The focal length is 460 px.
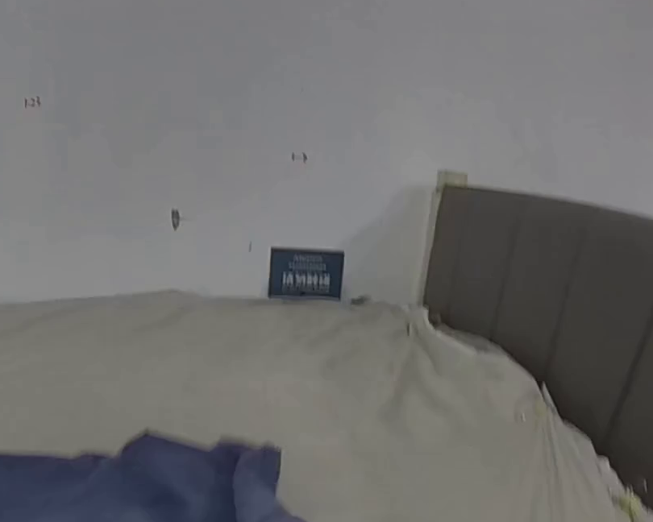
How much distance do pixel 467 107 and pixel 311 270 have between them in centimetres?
57.7

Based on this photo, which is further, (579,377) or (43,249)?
(43,249)

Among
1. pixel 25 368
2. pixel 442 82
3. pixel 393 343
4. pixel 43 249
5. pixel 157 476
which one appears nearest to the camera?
pixel 157 476

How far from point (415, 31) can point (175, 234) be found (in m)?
0.759

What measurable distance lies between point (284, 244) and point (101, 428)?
0.703m

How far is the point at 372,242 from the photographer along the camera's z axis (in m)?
1.129

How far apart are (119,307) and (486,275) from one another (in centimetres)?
70.8

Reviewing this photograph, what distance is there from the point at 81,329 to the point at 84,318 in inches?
2.69

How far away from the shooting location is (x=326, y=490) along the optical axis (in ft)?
1.227

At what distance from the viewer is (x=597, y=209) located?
1.888ft

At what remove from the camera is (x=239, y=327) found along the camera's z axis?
798 mm

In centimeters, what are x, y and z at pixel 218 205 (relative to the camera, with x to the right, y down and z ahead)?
(-23.8, -13.0, 102.5)

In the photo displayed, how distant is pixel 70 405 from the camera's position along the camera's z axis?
45.7 cm

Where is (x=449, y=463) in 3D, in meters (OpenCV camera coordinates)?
(0.134, 0.201, 0.433)

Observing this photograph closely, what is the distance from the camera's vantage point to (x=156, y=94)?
0.947m

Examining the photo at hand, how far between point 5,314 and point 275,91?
751 millimetres

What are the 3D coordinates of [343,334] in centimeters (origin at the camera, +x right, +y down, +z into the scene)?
(3.0, 12.7, 79.1)

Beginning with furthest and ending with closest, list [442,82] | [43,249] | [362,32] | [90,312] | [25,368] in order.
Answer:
[442,82] → [362,32] → [43,249] → [90,312] → [25,368]

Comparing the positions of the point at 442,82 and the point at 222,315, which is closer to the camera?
the point at 222,315

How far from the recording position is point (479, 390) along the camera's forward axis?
602mm

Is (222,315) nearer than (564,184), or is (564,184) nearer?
(222,315)

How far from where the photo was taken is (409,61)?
106.8 centimetres

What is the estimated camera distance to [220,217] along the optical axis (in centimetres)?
103.0
